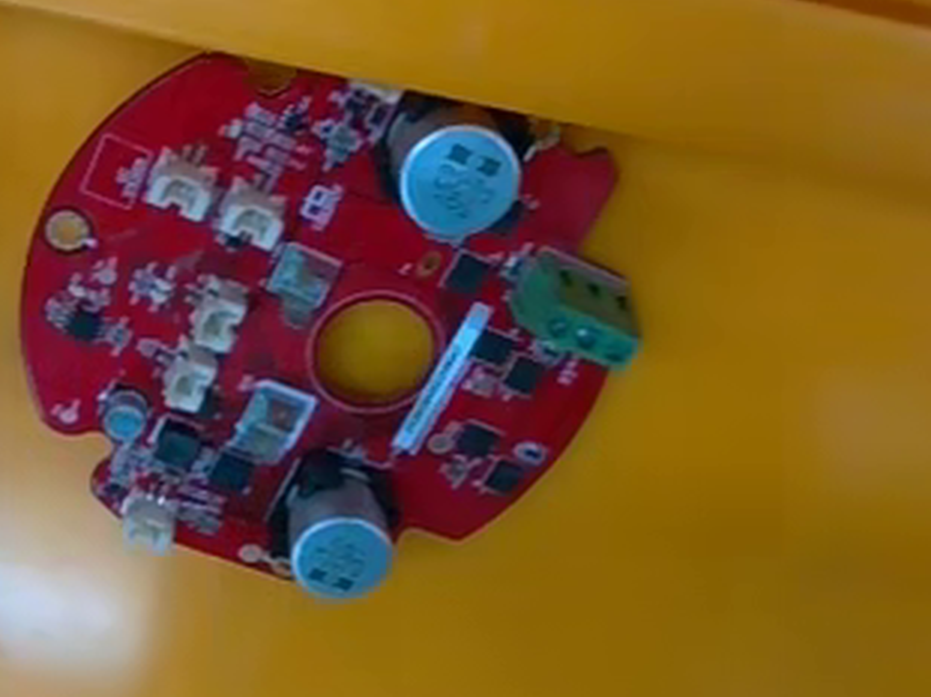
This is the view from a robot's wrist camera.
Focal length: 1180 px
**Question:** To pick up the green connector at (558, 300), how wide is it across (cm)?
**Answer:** 1.3 cm

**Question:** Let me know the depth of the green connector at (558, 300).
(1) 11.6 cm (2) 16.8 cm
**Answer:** (2)

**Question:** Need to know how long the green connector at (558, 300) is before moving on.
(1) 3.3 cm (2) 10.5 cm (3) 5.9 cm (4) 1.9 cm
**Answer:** (4)

